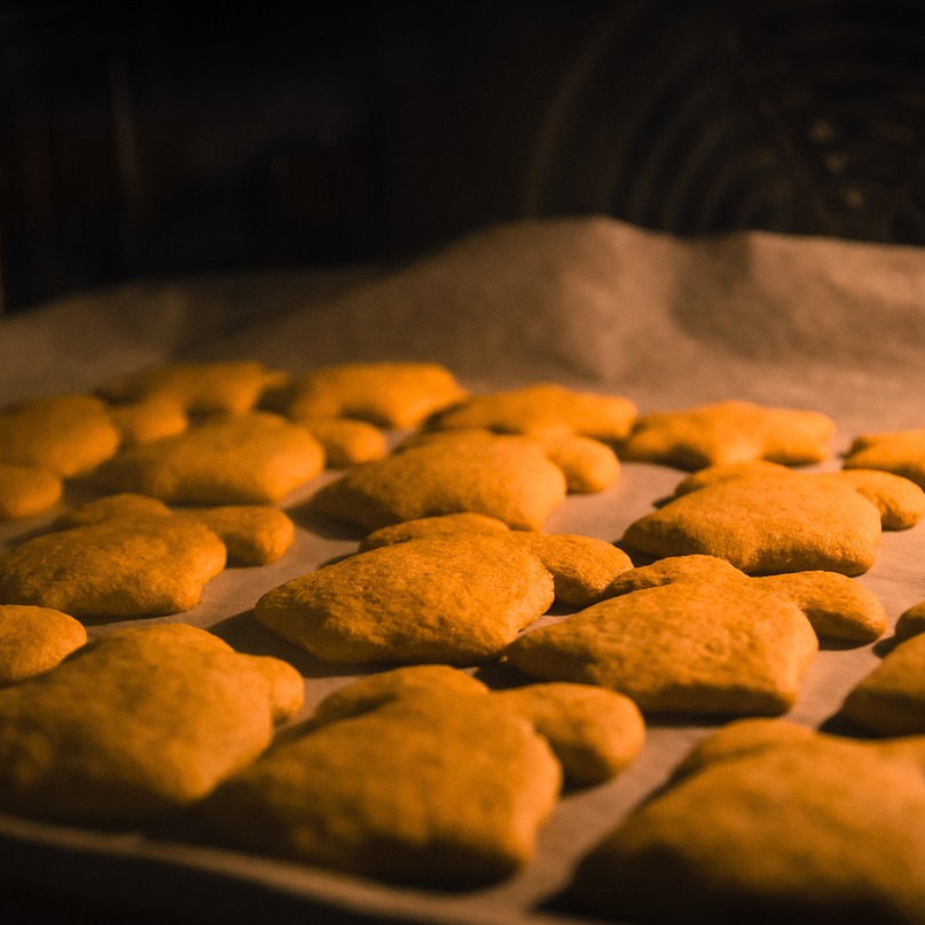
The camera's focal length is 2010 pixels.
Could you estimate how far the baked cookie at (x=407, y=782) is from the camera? Looks like 11.6 in.
